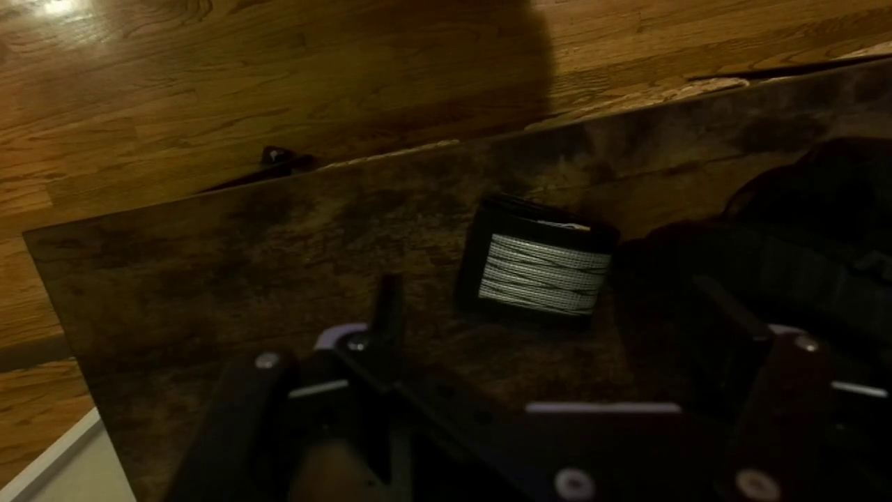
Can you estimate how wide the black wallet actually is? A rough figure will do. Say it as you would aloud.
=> eleven centimetres
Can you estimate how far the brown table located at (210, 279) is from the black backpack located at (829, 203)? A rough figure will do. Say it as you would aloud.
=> forty-seven centimetres
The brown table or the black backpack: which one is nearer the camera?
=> the black backpack
